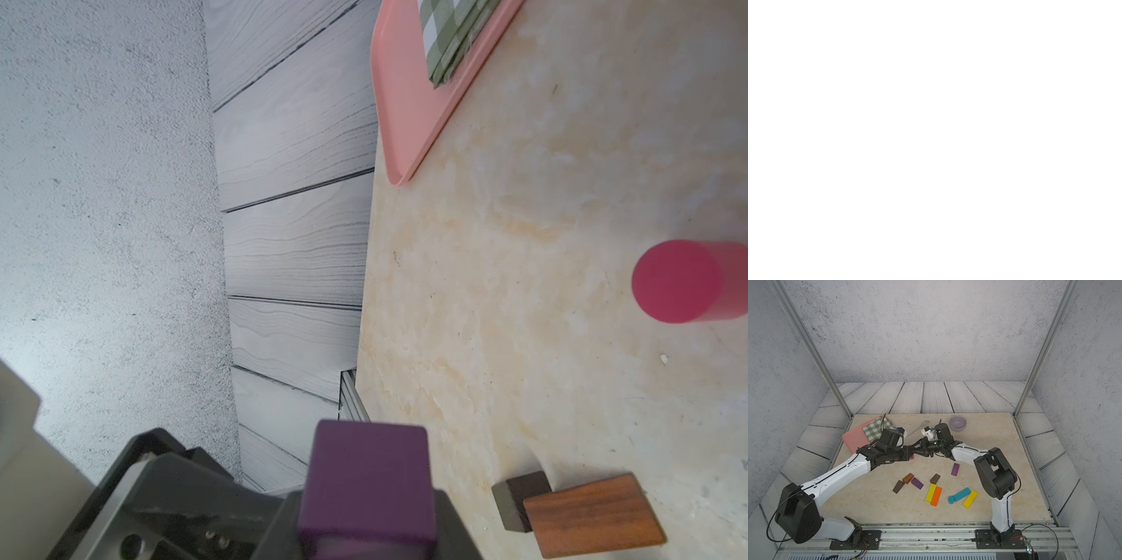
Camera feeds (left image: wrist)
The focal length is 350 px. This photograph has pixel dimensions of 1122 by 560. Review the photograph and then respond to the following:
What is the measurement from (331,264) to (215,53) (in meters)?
0.319

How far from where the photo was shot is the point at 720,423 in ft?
0.467

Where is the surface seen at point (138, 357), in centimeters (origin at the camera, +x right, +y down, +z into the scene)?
(-40.3, 12.3, 58.0)

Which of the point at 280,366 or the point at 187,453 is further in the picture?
the point at 280,366

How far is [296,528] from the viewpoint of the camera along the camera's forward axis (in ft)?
0.241

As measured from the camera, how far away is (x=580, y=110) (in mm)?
208

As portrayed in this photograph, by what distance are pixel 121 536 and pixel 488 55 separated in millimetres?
340

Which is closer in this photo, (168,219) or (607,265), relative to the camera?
(607,265)

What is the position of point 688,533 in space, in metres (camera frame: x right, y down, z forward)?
(0.141, 0.106, 0.151)

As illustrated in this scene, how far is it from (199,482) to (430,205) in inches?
12.76

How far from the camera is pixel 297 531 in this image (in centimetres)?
7.3

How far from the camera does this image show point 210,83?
1.656ft

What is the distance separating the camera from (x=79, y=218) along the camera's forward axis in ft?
1.638

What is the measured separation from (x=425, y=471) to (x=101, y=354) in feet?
2.190

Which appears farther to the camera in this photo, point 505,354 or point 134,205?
point 134,205

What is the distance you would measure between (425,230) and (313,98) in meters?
0.273

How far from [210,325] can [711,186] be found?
647 millimetres

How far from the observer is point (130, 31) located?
1.565 feet

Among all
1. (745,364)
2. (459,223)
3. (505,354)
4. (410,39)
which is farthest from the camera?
(410,39)

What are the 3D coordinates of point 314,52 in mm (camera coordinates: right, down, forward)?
(-83, -290, 494)

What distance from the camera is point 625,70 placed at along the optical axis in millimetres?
183

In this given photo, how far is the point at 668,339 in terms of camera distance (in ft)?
0.529

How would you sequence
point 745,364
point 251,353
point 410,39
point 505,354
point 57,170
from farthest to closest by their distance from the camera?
point 251,353, point 57,170, point 410,39, point 505,354, point 745,364
